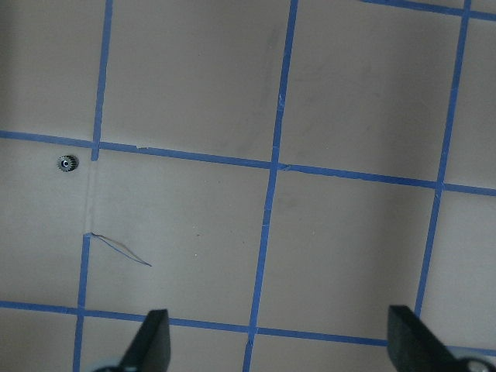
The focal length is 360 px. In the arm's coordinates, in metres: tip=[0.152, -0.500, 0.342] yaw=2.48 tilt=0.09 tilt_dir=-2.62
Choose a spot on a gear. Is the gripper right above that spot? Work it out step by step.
Gear: at (67, 163)
Spot straight below the gripper: (250, 220)
Offset right in the picture ~ -0.248 m
Offset up in the picture ~ 0.084 m
Picture right, in the arm's axes = (cos(yaw), sin(yaw)) = (cos(2.48), sin(2.48)) = (-0.789, 0.614)
Picture up, in the arm's axes = (-sin(yaw), cos(yaw)) = (-0.614, -0.789)
Move = offset right * picture right + offset up * picture up = -0.248 * (-0.789, 0.614) + 0.084 * (-0.614, -0.789) = (0.144, -0.219) m
Target = tip + move = (0.152, -0.500) + (0.144, -0.219) = (0.296, -0.719) m
Distance to move = sqrt(0.144**2 + (-0.219)**2) = 0.262 m
Lined up (within 0.02 m)? 0.262 >= 0.02, so no
